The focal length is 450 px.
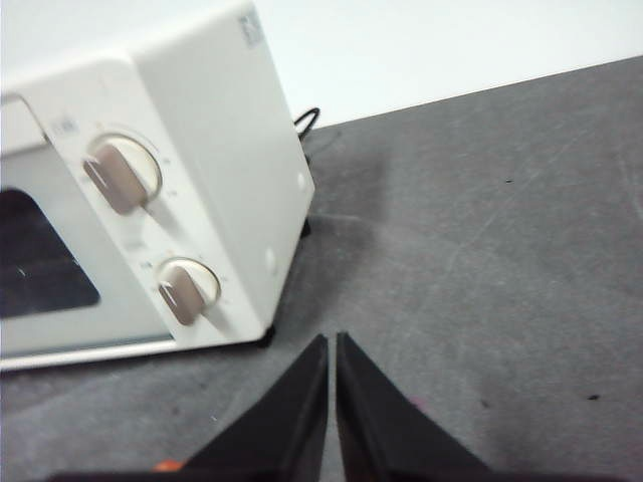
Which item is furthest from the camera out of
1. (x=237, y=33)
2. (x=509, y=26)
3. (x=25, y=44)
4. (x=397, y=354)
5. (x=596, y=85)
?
(x=25, y=44)

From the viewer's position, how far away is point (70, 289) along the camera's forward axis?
294mm

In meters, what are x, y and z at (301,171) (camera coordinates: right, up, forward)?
(-0.026, 0.064, 0.422)

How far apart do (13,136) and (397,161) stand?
0.394m

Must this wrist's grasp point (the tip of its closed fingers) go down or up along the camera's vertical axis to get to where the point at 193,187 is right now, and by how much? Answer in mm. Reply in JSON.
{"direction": "up", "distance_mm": 57}

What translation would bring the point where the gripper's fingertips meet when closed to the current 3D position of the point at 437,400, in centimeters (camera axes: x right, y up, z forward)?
(5.9, -5.9, 12.8)

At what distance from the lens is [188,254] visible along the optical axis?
0.850ft

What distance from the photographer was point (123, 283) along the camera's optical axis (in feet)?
0.927

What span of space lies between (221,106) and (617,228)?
0.948ft

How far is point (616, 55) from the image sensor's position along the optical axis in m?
0.613

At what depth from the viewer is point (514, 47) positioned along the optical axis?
24.56 inches

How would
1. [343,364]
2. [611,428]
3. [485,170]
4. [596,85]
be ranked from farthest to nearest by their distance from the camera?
[596,85], [485,170], [611,428], [343,364]

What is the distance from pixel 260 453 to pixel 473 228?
1.113 ft

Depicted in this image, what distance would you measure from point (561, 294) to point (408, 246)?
127 millimetres

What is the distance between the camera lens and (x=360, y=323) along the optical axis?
319 mm

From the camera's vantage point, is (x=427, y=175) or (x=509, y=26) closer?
(x=427, y=175)

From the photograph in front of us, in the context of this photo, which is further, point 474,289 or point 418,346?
point 474,289

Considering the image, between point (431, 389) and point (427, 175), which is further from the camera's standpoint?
point (427, 175)

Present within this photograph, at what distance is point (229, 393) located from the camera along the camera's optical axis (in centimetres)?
29.7

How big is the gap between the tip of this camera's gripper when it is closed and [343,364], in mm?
22

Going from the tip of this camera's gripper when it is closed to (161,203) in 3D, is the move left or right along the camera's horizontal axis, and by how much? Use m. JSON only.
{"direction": "left", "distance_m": 0.090}

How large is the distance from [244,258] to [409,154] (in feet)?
1.084

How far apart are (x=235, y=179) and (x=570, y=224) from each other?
0.831ft

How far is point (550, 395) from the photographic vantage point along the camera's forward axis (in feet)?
0.771

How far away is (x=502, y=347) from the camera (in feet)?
0.880

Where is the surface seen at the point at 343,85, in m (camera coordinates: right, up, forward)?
(0.020, 0.231, 0.681)

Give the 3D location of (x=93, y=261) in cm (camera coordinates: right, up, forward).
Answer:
(-14.2, -1.3, 27.5)
